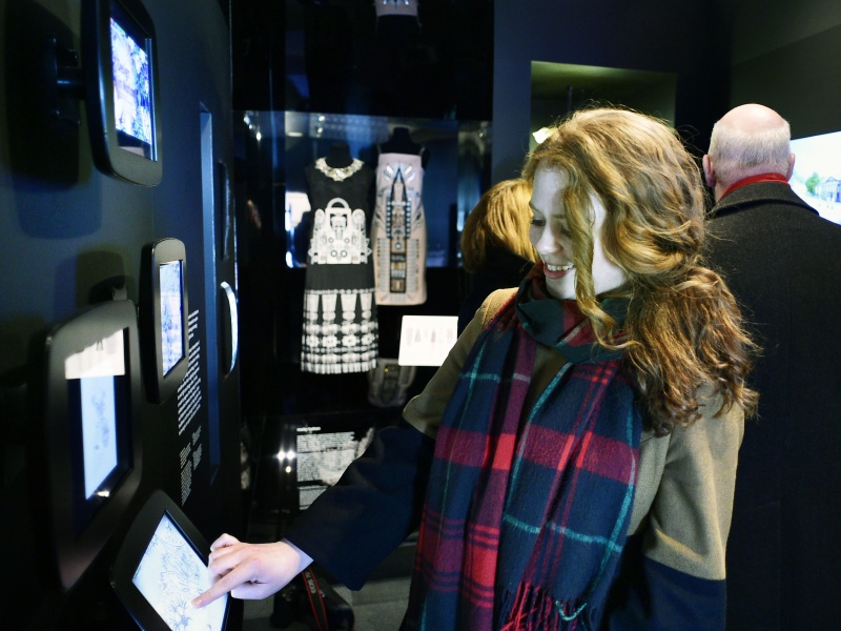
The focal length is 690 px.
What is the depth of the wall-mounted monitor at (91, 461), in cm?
80.2
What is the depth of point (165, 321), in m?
1.290
